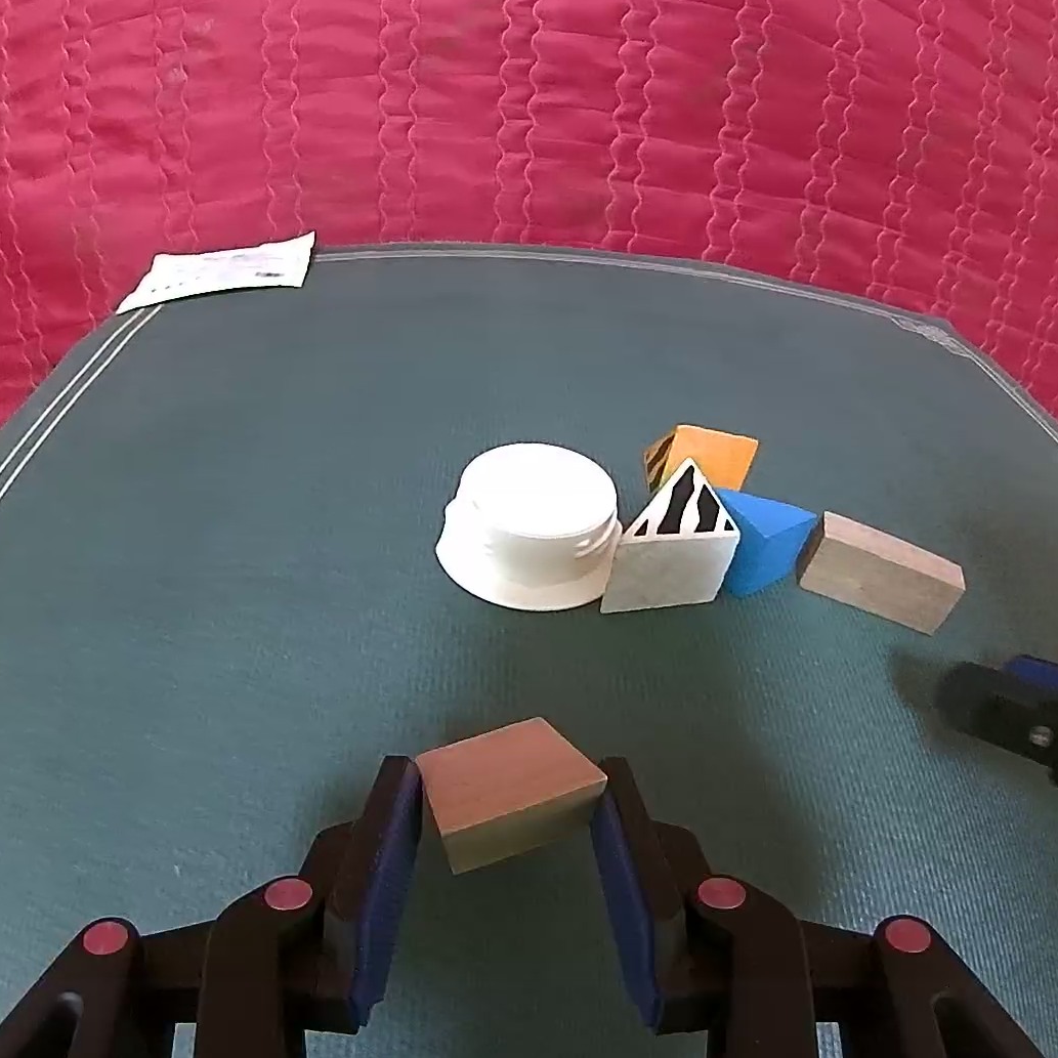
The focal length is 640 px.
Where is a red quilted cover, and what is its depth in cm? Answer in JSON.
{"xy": [595, 113], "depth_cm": 41.4}
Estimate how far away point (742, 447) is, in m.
0.202
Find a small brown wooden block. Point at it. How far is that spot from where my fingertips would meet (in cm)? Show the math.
Where the fingertips would meet: at (510, 778), depth ≈ 13.1 cm
Small brown wooden block: at (515, 788), depth ≈ 11.0 cm
Ahead = object depth - fingertip depth = 11.0 - 13.1 = -2.1 cm
Right of the fingertips ≈ 0.1 cm
Down from the fingertips ≈ -0.4 cm
Straight-line distance = sqrt(ahead^2 + right^2 + down^2) = sqrt((-2.1)^2 + 0.1^2 + (-0.4)^2) = 2.1 cm
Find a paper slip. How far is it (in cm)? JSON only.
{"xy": [282, 261], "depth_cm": 40.8}
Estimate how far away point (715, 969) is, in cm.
6.7
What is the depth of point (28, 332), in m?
0.461
